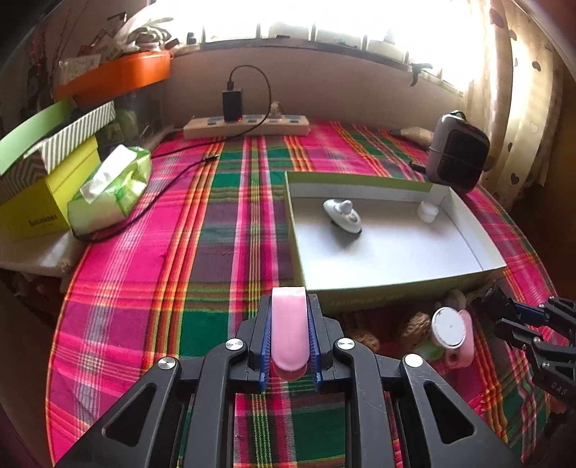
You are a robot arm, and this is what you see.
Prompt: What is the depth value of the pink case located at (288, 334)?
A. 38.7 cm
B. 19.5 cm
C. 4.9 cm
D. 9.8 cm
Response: D. 9.8 cm

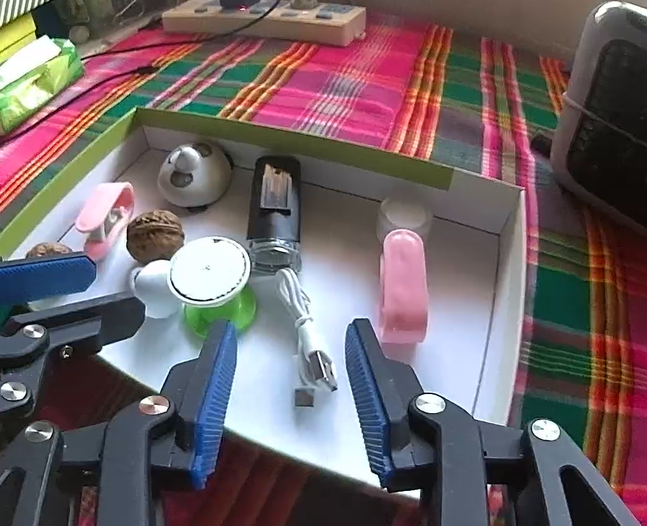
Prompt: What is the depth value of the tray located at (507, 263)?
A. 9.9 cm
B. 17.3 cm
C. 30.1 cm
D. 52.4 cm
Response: B. 17.3 cm

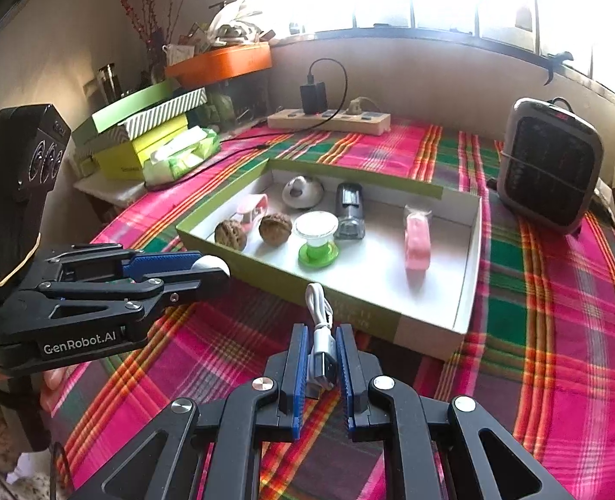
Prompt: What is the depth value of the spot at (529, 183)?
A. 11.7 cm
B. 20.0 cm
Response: B. 20.0 cm

